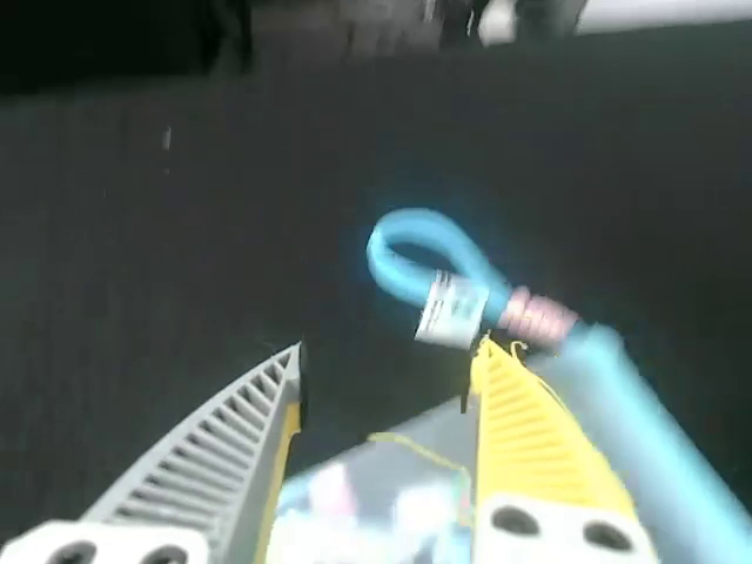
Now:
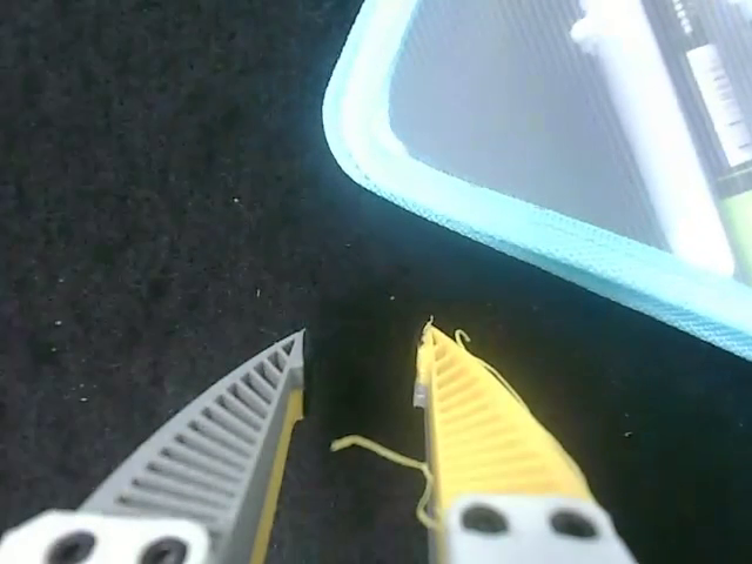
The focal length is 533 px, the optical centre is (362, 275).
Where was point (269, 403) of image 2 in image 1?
on the gripper
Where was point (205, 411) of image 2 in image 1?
on the gripper
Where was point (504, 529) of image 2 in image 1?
on the gripper
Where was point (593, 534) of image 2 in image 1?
on the gripper
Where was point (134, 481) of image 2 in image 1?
on the gripper
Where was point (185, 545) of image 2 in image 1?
on the gripper
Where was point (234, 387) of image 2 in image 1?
on the gripper
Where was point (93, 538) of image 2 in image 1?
on the gripper
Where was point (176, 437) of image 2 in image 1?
on the gripper
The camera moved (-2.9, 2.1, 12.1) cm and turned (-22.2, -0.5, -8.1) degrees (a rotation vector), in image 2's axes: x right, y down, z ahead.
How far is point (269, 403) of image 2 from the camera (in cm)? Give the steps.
Match in image 1: it moves with the camera, so can't triangulate
Depth: about 10.6 cm
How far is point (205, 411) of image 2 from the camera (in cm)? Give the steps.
Match in image 1: it moves with the camera, so can't triangulate
Depth: about 10.0 cm
